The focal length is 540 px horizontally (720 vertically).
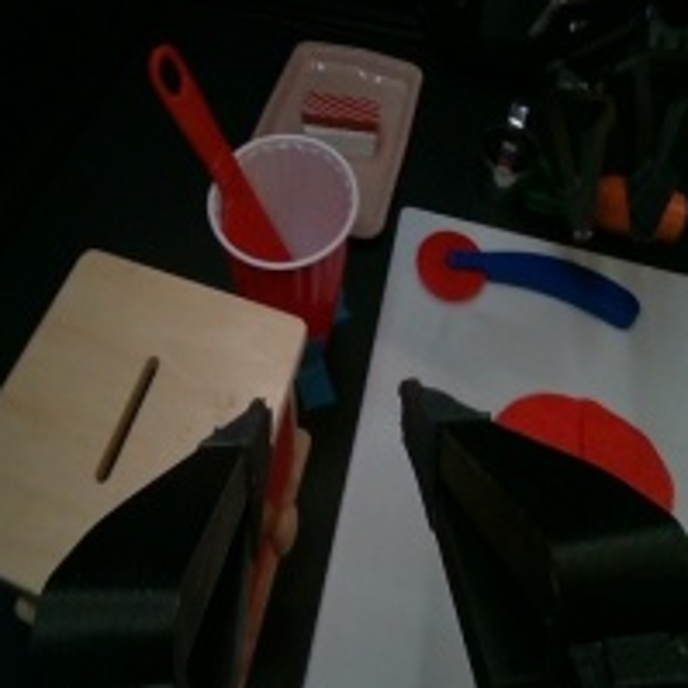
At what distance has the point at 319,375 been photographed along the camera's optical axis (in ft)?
1.496

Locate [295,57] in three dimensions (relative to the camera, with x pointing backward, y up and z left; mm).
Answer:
(-686, 276, 62)

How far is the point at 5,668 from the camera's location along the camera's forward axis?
0.350 meters

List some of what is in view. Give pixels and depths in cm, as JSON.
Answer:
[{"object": "ridged tray", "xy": [395, 140], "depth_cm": 62.2}]

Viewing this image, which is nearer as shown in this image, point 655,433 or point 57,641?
point 57,641

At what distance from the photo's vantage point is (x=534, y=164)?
0.568 meters

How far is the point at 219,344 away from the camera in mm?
318

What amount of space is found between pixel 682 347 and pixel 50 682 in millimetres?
537

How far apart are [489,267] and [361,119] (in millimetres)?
207

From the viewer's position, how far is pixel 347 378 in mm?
462

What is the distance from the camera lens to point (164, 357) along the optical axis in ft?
1.030

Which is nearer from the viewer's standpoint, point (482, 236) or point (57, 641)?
point (57, 641)

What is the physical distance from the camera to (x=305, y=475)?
42.0 centimetres

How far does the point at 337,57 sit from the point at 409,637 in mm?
541

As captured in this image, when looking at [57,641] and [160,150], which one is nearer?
[57,641]

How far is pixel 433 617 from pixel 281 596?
10.3 cm

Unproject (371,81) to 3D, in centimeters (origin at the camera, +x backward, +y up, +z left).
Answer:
(-68.3, 25.0, -3.5)

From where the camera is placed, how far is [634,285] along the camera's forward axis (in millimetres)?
517
